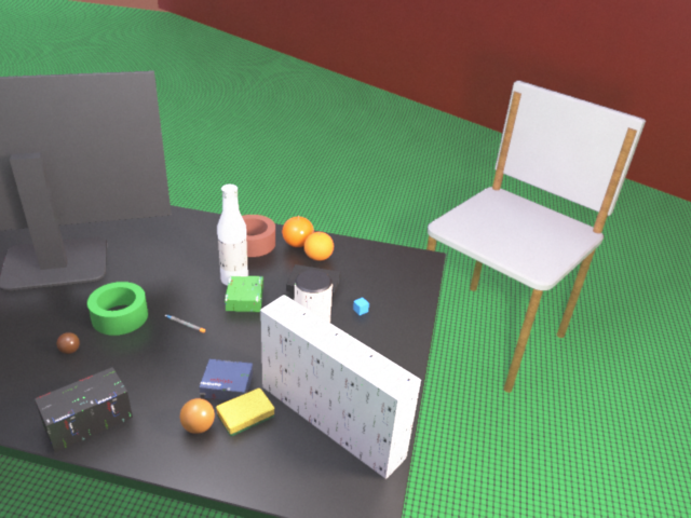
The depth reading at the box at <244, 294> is 1.31 m.
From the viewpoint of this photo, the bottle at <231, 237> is 1.31 m away.
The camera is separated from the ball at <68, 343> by 1.16 m.
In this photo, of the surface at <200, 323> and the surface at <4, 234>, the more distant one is the surface at <4, 234>.
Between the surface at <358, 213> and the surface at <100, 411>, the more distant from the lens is the surface at <358, 213>.
